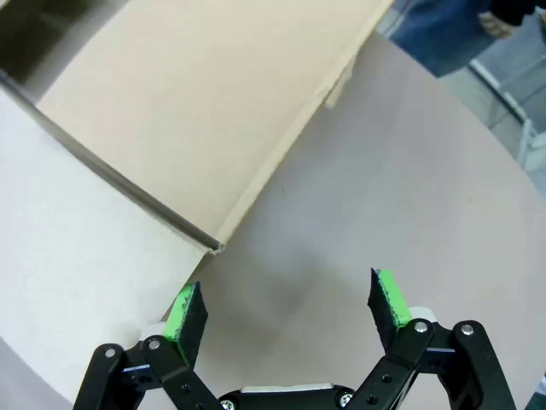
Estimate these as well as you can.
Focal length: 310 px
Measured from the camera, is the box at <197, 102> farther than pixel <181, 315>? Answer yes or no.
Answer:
yes
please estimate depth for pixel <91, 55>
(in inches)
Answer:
5.0
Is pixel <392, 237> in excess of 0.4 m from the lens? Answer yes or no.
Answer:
no
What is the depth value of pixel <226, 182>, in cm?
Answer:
14.1
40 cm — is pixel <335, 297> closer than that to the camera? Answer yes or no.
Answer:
yes
